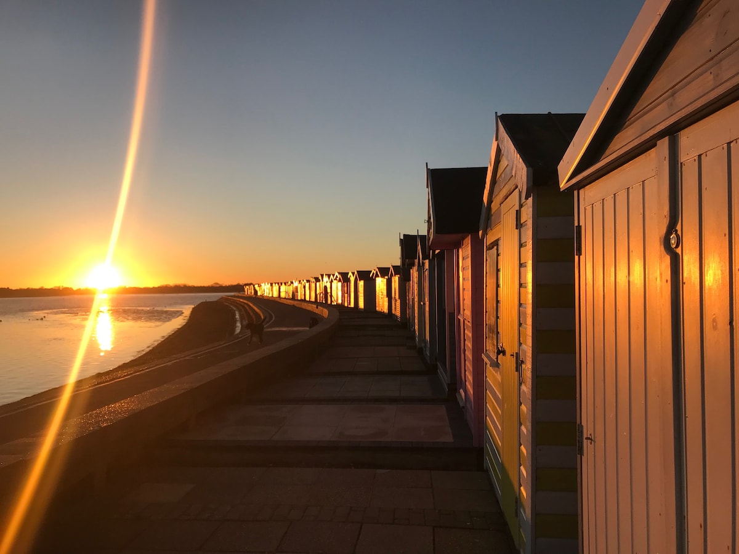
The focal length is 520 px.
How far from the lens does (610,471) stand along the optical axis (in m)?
2.56

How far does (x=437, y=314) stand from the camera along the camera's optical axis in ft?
37.8

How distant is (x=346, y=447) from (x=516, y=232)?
394 cm

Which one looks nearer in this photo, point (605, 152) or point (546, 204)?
point (605, 152)

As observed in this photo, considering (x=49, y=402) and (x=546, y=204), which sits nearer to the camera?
(x=546, y=204)

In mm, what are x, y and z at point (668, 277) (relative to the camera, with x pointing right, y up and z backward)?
(1101, -3, -1899)

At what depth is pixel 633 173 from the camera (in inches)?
89.5

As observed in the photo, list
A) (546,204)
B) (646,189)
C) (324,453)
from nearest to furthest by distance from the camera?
(646,189), (546,204), (324,453)

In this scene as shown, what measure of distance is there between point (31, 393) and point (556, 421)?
21531mm

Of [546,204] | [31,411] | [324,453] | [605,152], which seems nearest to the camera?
[605,152]

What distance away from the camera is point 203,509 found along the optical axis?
5027 millimetres

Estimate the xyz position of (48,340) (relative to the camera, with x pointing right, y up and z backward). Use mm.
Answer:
(-29692, -5847, -47781)

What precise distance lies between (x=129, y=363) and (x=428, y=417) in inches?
841

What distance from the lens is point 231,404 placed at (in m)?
9.25

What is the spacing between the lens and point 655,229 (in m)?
2.03

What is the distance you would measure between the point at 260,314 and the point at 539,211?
47768 mm

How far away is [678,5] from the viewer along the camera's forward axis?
178 cm

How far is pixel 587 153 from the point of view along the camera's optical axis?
2.68 meters

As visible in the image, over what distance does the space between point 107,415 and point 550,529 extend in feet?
16.1

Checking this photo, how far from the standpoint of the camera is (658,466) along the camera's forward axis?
2.02 m

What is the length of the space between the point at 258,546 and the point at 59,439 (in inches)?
87.5

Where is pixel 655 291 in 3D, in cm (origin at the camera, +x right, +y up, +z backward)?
(112, -6, -203)

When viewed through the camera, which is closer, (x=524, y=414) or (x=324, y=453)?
(x=524, y=414)
